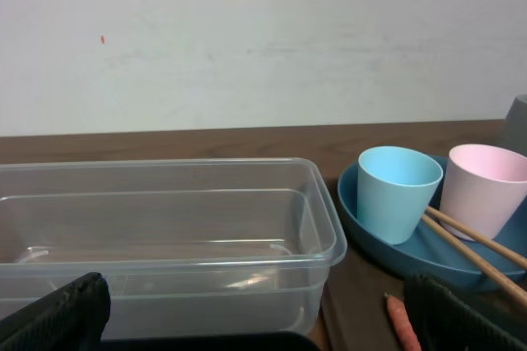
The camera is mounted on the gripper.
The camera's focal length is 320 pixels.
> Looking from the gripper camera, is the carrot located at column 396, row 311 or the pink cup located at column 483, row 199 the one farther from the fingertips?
the pink cup
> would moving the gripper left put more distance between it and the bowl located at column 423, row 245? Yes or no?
yes
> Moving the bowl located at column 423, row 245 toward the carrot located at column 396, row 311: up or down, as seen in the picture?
down
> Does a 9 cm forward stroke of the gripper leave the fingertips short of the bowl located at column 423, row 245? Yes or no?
yes
